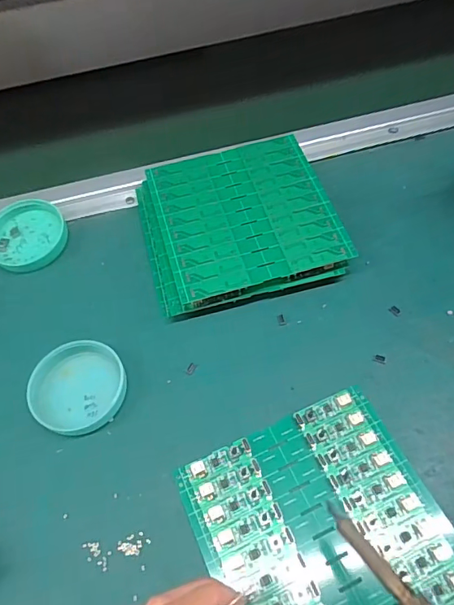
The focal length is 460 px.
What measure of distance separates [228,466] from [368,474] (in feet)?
0.28

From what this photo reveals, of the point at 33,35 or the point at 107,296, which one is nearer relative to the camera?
the point at 107,296

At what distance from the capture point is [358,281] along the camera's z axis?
36.0cm

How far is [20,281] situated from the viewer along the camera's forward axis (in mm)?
381

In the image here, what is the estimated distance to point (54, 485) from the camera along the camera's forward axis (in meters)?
0.29

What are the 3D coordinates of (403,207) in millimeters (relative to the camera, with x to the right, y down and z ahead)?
(152, -81, 398)

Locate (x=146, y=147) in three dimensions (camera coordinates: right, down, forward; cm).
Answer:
(-10.1, -19.3, 57.9)

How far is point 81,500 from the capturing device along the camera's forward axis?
0.29m

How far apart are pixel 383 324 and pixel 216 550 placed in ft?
0.62

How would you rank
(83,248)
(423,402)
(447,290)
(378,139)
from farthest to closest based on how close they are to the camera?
1. (378,139)
2. (83,248)
3. (447,290)
4. (423,402)

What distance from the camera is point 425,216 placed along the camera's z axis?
392mm

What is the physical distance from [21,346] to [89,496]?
0.12 metres

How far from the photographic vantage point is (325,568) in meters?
0.26

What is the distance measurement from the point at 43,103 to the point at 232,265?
0.35 meters

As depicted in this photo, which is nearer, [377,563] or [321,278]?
[377,563]

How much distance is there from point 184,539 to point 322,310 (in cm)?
18.2

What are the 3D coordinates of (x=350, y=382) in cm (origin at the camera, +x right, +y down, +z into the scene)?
(8.5, 5.5, 31.9)

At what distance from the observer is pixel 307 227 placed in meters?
0.36

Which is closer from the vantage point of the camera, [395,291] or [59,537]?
[59,537]

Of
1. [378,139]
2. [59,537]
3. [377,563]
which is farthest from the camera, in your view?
[378,139]

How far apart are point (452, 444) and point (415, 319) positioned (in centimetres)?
9.1

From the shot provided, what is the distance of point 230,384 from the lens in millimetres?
326

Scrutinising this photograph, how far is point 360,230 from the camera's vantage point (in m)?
0.39
